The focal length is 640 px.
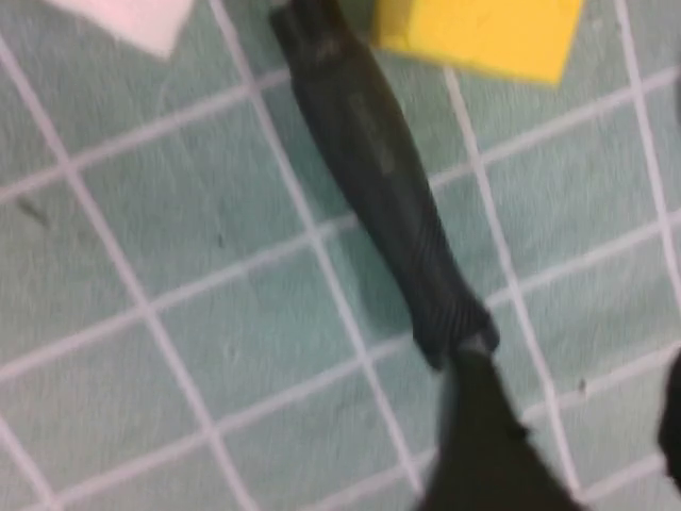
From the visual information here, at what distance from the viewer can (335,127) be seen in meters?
0.156

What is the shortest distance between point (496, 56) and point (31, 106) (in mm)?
113

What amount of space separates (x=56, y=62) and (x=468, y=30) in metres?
0.099

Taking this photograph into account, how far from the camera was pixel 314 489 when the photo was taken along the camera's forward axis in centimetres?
20.6

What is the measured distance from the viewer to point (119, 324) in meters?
0.181

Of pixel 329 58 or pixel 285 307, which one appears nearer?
pixel 329 58

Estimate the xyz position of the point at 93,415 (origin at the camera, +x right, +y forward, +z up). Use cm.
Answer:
(-7.0, 18.8, -4.2)

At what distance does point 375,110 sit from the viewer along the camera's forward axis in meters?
0.154

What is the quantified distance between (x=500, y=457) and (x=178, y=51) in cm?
13.0

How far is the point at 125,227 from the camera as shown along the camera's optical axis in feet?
0.570

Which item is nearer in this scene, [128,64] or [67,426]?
[128,64]

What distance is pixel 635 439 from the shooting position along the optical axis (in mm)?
222

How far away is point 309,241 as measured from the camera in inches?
7.20

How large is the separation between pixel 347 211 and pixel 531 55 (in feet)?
0.204

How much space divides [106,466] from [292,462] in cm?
5.5

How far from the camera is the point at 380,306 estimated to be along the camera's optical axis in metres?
0.192

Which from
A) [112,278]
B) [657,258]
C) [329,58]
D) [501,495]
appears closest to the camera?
[501,495]

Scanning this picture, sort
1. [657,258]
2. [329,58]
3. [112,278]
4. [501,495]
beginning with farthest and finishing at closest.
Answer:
[657,258], [112,278], [329,58], [501,495]

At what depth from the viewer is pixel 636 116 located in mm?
188

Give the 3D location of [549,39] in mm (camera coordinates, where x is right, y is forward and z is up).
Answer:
(48, 148, 52)

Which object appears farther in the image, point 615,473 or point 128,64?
point 615,473

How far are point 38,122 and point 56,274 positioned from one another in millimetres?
40

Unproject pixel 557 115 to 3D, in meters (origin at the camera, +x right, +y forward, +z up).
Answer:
(0.062, 0.184, 0.044)
